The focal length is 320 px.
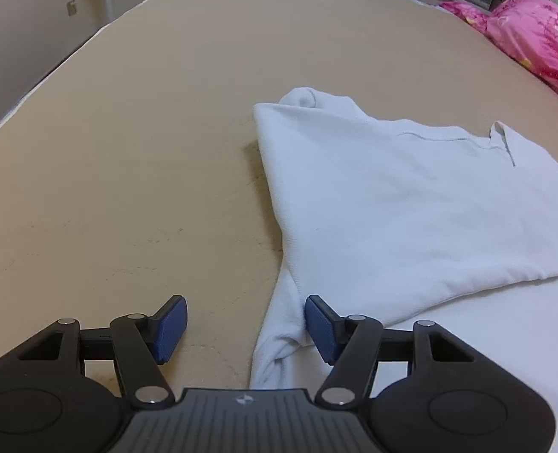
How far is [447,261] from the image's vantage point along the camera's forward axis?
0.678 feet

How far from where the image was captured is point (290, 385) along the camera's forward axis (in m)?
0.150

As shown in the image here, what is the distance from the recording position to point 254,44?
1.491 feet

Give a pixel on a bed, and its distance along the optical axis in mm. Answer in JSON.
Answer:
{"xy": [127, 133], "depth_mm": 285}

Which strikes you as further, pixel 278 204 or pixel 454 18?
pixel 454 18

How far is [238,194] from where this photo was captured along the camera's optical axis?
9.67 inches

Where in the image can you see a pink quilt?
(546, 39)

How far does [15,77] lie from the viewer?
3.560ft

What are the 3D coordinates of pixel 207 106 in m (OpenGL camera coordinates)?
(-0.076, 0.131, -0.322)

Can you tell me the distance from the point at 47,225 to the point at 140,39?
0.432 meters

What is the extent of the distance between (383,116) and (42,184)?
1.213 ft

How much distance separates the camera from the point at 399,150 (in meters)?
0.266

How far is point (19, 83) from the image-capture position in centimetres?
113.3

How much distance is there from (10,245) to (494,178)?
0.468m

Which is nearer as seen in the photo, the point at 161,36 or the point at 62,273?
the point at 62,273

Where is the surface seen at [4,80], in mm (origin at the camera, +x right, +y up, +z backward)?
(-1359, 755, -1021)

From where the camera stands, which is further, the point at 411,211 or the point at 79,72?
the point at 79,72

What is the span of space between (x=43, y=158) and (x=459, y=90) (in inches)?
24.26

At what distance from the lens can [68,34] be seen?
54.61 inches
